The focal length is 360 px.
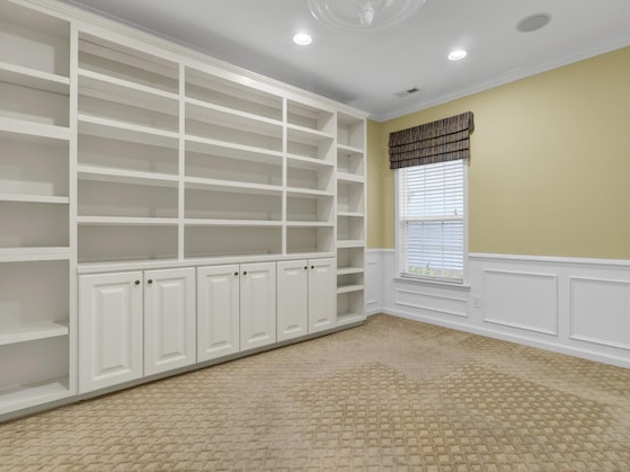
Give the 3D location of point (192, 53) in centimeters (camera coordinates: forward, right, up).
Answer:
(284, -95, 143)

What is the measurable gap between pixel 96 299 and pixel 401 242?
3.44 meters

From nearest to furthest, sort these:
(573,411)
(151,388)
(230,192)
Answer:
(573,411) < (151,388) < (230,192)

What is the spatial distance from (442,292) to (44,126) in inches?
157

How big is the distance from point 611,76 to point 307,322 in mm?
3503

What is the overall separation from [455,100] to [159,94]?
3114 mm

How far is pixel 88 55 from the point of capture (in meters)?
2.72

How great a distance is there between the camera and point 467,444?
1884 millimetres

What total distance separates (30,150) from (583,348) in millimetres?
4629

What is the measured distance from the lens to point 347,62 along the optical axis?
132 inches

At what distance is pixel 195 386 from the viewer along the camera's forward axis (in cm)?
264

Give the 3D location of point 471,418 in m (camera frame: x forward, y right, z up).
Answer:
(2.14, 0.95, -1.11)

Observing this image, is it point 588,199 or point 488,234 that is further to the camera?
point 488,234

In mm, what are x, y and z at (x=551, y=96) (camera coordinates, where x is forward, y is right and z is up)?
(3299, 2239, 1319)

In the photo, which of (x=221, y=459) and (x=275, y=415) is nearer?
(x=221, y=459)

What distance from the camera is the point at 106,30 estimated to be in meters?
2.48

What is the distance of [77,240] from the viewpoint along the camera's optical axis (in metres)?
2.45

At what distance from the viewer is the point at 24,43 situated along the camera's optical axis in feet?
8.05

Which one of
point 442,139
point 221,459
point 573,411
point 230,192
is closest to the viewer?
point 221,459

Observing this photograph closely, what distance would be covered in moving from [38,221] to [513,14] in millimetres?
3644

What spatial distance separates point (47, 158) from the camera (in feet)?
8.31

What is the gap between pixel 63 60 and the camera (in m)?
2.59
